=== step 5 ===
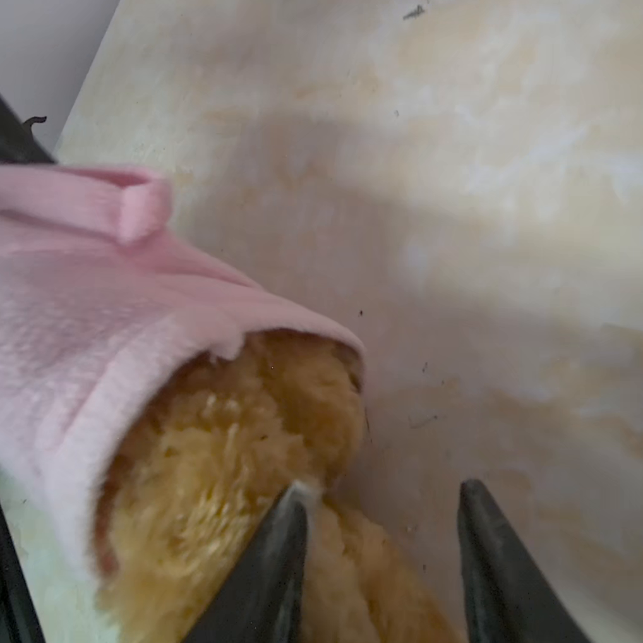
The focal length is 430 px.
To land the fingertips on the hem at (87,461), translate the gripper 0.059 m left, 0.014 m up and 0.000 m forward.
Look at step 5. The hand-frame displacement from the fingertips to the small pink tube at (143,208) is 0.069 m left, 0.044 m up and 0.059 m forward.
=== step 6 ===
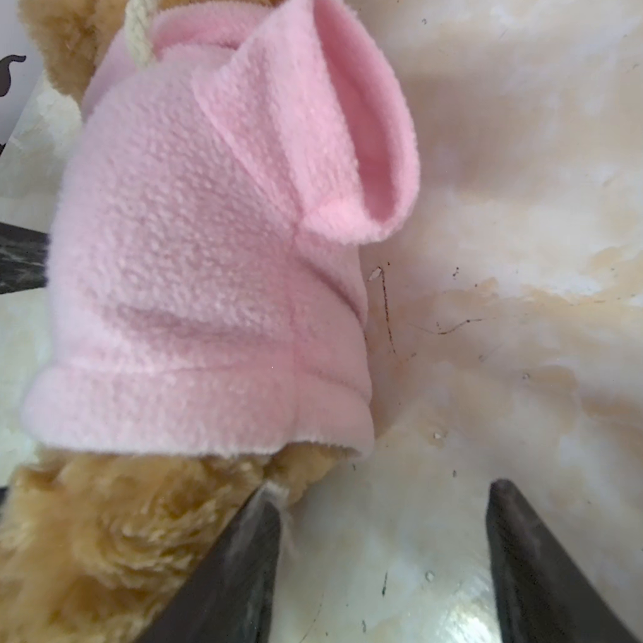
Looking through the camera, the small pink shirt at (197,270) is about 0.093 m away.
